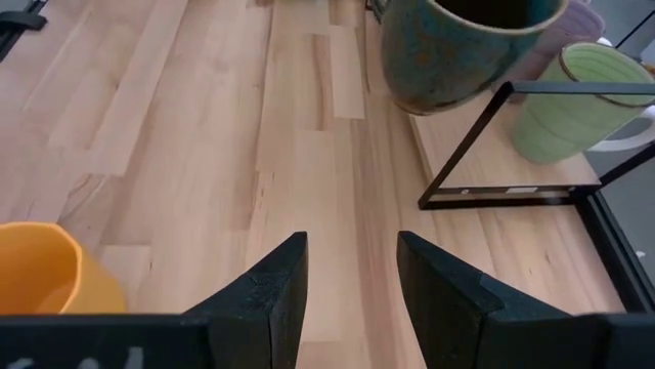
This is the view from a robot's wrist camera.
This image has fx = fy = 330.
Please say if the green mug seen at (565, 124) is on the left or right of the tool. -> right
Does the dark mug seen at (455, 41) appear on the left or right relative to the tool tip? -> right
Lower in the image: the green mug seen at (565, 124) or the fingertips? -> the fingertips
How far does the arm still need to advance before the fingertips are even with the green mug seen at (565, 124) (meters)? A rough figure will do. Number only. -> 0.22
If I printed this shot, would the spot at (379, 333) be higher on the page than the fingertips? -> no
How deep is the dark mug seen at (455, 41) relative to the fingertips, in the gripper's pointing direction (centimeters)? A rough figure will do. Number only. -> 10
